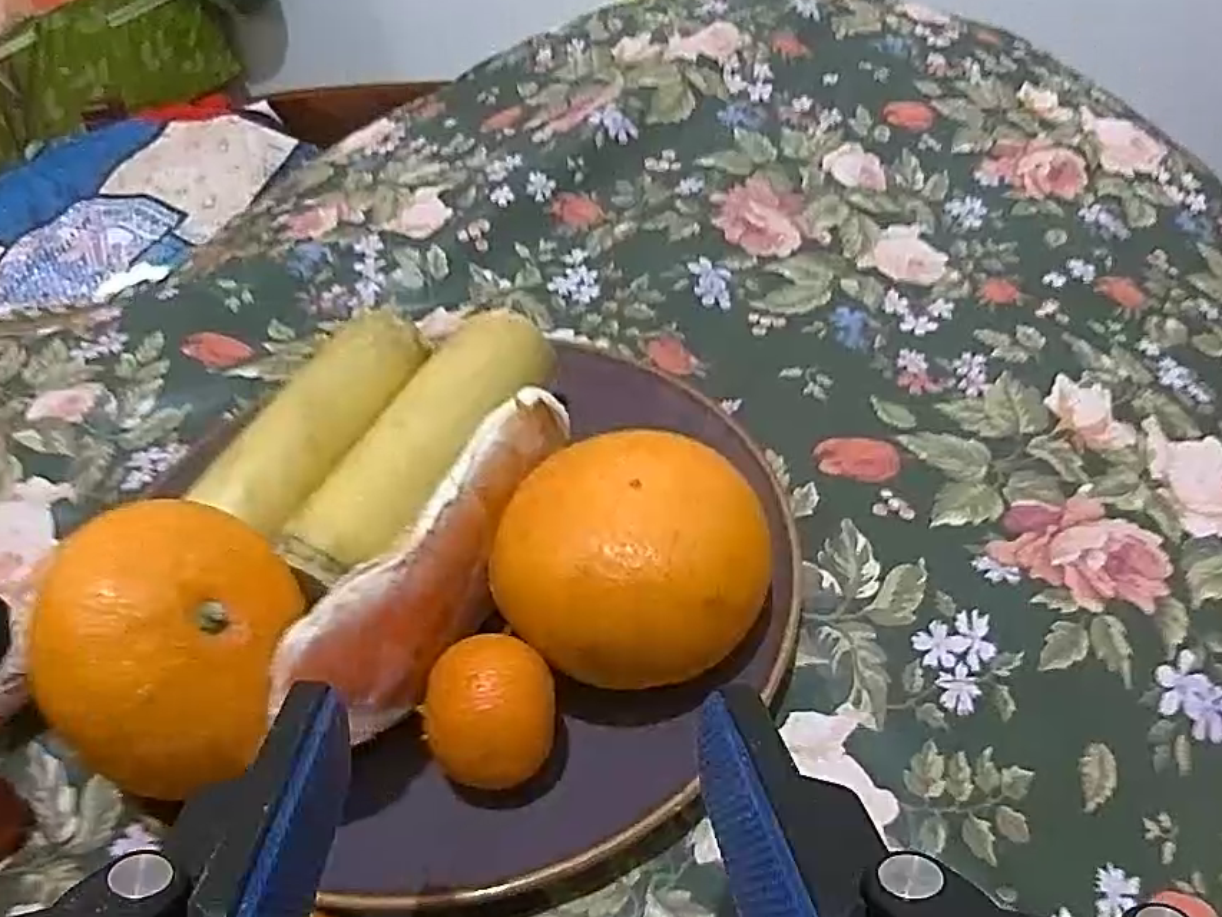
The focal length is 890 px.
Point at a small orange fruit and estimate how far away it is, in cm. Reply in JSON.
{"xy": [490, 704], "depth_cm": 17.8}
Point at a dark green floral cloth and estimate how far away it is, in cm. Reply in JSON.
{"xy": [1119, 645], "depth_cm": 19.1}
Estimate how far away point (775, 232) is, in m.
0.374
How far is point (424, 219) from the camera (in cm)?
44.7
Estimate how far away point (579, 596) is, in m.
0.183
